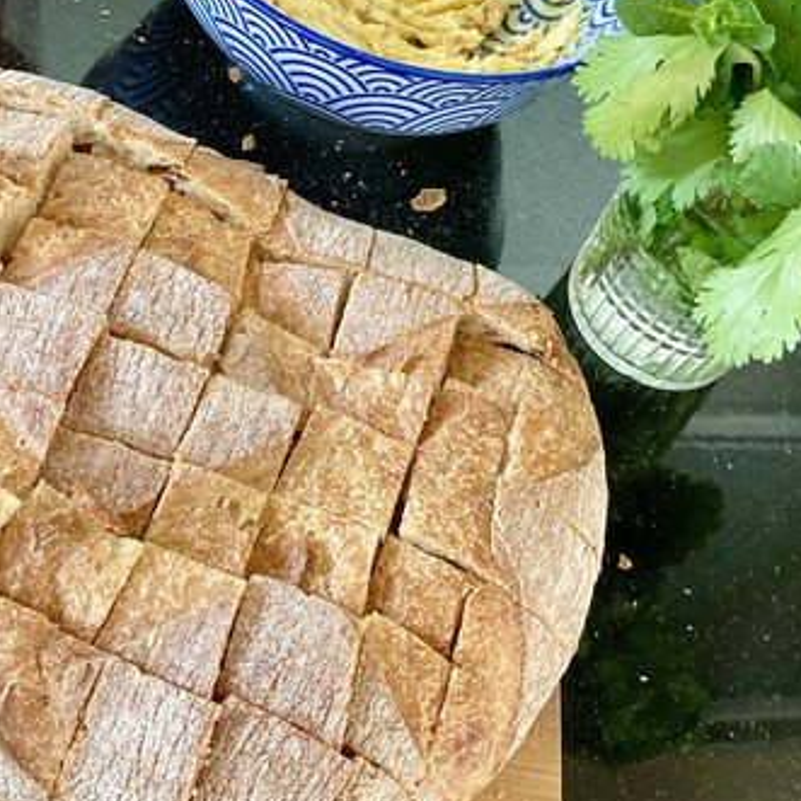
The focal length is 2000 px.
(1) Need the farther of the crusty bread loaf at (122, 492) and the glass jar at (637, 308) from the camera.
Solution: glass jar
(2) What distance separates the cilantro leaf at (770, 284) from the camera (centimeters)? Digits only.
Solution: 43.2
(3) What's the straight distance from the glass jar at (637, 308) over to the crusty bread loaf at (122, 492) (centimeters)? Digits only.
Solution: 16.2
